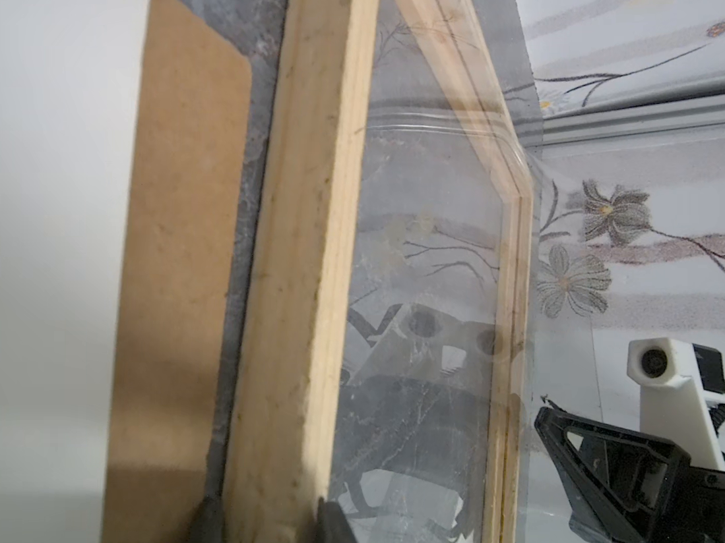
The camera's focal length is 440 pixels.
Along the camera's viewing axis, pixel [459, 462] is 0.292 metres out.
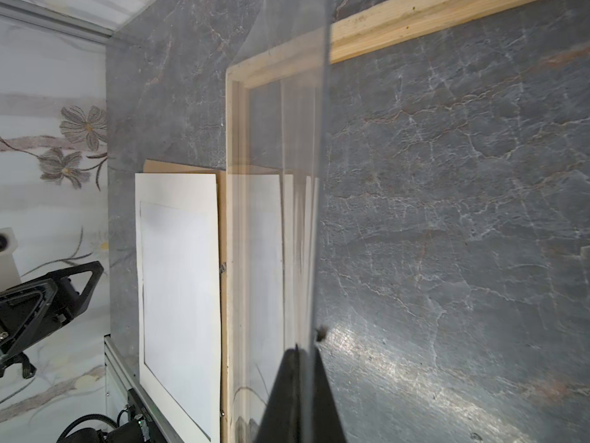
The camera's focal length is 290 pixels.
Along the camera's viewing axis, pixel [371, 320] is 0.242 metres out.
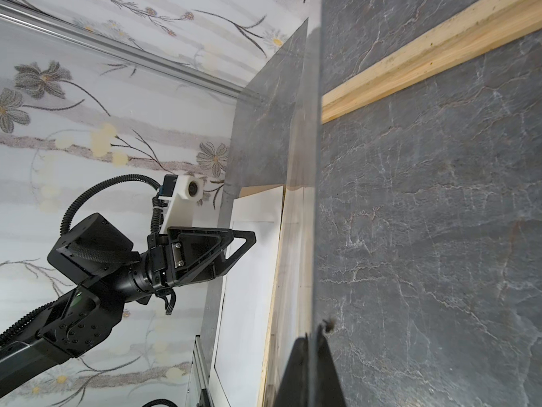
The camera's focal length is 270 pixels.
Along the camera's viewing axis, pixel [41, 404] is 0.777 metres out.
